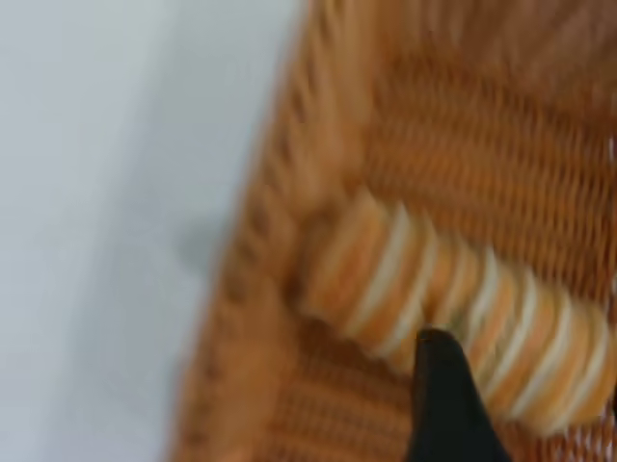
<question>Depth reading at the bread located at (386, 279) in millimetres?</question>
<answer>Looks like 244 mm.</answer>
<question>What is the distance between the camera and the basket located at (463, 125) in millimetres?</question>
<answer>307 mm.</answer>
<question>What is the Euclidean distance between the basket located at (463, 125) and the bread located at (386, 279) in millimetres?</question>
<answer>Around 109 mm, point to point.</answer>
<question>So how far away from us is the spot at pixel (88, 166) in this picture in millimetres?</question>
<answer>Maybe 301 mm.</answer>
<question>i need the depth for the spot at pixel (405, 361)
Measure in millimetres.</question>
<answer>The depth is 261 mm.</answer>
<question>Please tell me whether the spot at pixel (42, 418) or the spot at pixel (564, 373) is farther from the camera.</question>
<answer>The more distant is the spot at pixel (42, 418).</answer>
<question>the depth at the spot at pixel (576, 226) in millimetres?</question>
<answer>Roughly 309 mm from the viewpoint.</answer>
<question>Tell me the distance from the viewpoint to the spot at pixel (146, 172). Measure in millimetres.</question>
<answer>Maybe 304 mm.</answer>
